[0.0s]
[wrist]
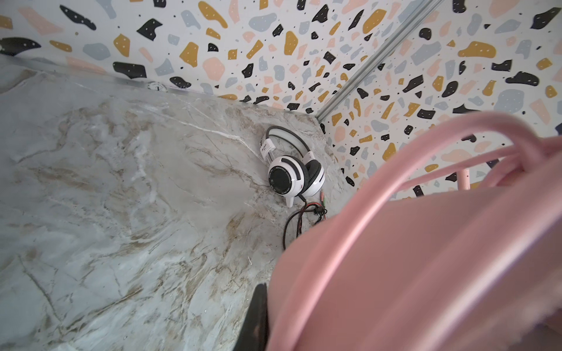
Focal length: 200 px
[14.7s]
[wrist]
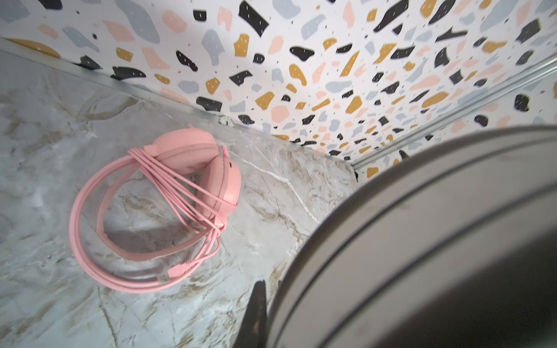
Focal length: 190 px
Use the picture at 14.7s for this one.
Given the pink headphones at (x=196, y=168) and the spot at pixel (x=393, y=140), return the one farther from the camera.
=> spot at pixel (x=393, y=140)
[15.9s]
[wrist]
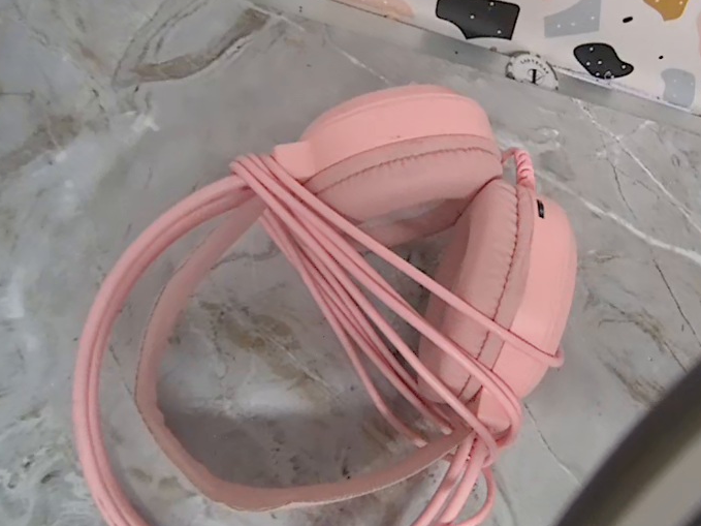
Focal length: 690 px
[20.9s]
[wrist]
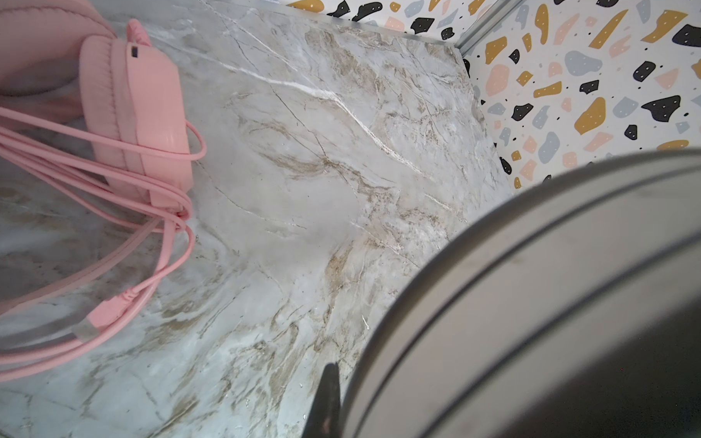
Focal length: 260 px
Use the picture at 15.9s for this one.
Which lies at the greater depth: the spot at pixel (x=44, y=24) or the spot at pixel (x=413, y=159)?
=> spot at pixel (x=44, y=24)
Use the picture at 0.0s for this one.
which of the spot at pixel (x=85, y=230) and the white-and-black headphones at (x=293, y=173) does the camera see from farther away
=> white-and-black headphones at (x=293, y=173)
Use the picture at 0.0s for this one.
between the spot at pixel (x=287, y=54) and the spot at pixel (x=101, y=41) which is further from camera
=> spot at pixel (x=287, y=54)
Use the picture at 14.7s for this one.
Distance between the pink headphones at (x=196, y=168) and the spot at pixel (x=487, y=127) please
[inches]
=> 32.5
